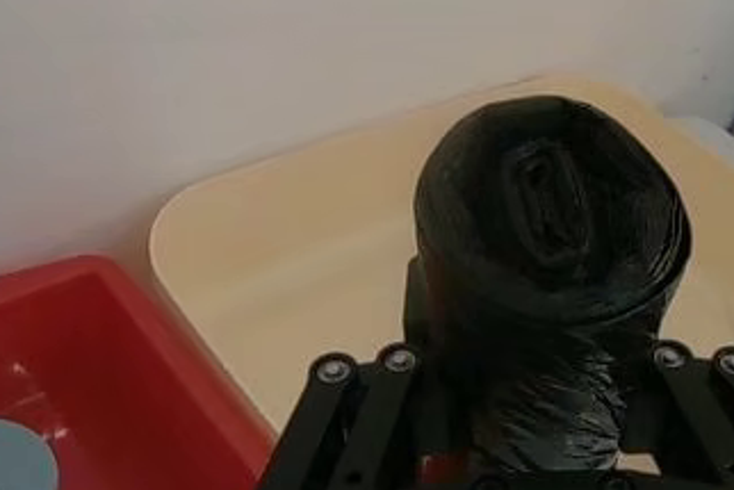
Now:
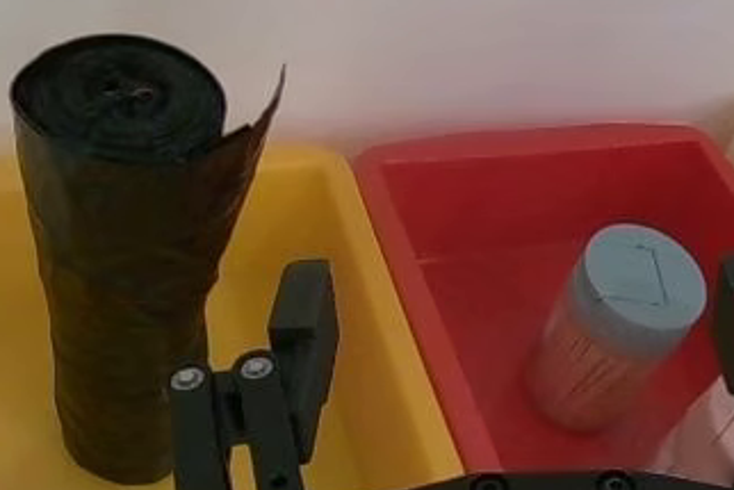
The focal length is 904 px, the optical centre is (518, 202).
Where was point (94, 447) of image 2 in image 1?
out of view
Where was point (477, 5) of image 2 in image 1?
out of view
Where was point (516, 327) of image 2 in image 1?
out of view
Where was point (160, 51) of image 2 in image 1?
out of view
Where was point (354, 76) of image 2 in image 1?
out of view
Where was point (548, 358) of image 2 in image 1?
out of view
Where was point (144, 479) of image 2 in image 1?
out of view
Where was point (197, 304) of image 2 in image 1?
out of view
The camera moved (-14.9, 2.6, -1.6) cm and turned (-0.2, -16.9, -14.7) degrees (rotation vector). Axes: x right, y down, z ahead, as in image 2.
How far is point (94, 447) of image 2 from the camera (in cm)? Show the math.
In image 1: out of view, so can't triangulate
Estimated depth ≈ 29.3 cm
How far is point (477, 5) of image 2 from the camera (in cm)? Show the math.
In image 1: out of view, so can't triangulate
Estimated depth ≈ 35.7 cm
